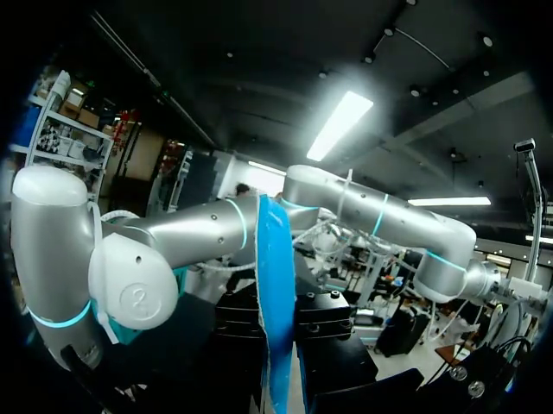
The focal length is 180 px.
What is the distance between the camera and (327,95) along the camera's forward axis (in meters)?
1.937

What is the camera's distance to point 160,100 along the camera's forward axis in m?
2.385

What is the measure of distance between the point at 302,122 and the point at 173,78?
2.377m

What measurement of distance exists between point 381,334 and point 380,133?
2.670 m

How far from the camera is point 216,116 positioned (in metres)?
3.222

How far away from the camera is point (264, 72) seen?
1.817 metres

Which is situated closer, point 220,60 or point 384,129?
point 220,60

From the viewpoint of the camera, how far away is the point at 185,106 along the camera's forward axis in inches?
112.47

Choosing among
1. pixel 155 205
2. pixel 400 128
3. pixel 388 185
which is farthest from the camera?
pixel 388 185

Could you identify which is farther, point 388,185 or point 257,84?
point 388,185

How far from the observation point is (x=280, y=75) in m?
1.814

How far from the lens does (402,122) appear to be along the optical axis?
1.793 metres

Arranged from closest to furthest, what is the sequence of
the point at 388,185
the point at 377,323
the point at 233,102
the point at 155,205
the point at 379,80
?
the point at 379,80
the point at 377,323
the point at 233,102
the point at 155,205
the point at 388,185

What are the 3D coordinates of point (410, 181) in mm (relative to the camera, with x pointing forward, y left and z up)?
(3129, -2736, 641)

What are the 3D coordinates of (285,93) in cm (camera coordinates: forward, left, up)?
(213.8, -5.5, 163.1)

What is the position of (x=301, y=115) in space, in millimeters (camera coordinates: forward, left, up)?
(2541, -317, 1501)

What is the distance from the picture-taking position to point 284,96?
2.208 meters

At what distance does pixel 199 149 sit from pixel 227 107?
1.678 m

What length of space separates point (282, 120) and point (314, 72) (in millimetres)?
1264

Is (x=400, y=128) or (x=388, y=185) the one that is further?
(x=388, y=185)

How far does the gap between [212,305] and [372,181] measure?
13.943 feet

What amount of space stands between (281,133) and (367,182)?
239.9cm

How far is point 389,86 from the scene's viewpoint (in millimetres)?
1386
